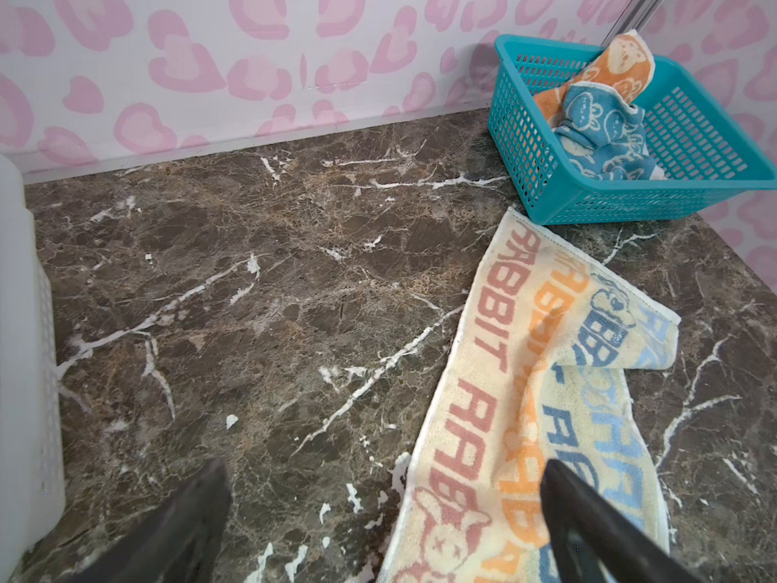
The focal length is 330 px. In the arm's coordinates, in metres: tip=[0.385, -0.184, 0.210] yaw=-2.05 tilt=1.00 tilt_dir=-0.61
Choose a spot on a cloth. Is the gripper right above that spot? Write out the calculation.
Cloth: at (557, 324)
Where the gripper would land: (329, 489)
Error right in the image ≈ 0.242 m
Error up in the image ≈ 0.146 m
Image right, in the arm's axes = (cos(yaw), sin(yaw)) = (cos(-2.05), sin(-2.05)) = (-0.461, -0.887)
Image up, in the arm's axes = (-sin(yaw), cos(yaw)) = (0.887, -0.461)
Move = error right × image right + error up × image up = 0.242 × (-0.461, -0.887) + 0.146 × (0.887, -0.461) = (0.018, -0.282) m
New position = tip + move = (0.385, -0.184) + (0.018, -0.282) = (0.403, -0.466) m
Length of the move = √(0.018² + (-0.282)²) = 0.283 m
Lined up (within 0.02 m)? 0.283 ≥ 0.02, so no
